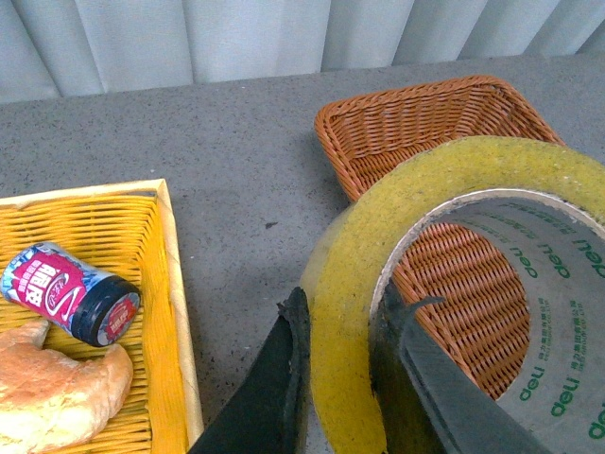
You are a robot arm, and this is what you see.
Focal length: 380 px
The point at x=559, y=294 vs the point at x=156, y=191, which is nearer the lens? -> the point at x=559, y=294
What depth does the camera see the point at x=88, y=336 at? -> 24.5 cm
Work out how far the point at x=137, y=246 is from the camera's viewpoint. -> 31.0 cm
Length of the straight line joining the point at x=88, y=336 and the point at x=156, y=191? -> 11.4 cm
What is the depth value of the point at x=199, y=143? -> 41.2 cm
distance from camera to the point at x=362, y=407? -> 8.9 cm
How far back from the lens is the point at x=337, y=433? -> 8.8 cm
